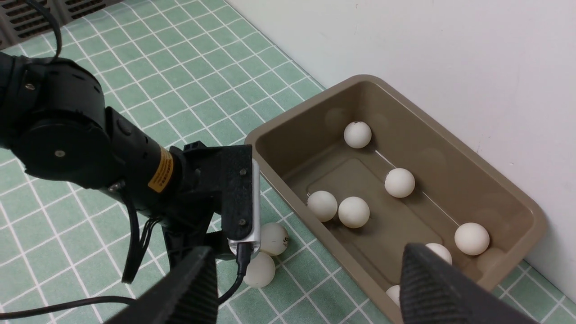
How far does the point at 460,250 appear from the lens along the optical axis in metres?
0.532

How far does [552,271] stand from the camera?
511 millimetres

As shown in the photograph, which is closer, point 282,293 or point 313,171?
point 282,293

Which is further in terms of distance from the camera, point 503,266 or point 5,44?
point 5,44

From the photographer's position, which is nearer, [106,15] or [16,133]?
[16,133]

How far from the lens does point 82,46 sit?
73.9 cm

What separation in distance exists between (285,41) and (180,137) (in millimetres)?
267

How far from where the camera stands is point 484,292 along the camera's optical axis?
0.089 metres

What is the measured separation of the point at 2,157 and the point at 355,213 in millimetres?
499

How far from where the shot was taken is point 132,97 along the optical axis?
66.5 centimetres

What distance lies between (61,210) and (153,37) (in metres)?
0.380

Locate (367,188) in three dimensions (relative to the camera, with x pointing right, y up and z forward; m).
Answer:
(0.102, -0.027, 0.584)

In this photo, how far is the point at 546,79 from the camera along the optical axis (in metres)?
0.400

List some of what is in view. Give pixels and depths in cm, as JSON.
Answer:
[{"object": "loose balls", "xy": [273, 239], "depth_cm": 50.6}, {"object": "box", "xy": [508, 193], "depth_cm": 47.9}]

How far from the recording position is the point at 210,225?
0.524 meters

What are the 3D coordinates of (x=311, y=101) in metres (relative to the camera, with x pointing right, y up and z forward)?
(0.020, 0.093, 0.559)

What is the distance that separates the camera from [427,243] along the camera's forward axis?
1.759ft

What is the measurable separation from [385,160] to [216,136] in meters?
0.260
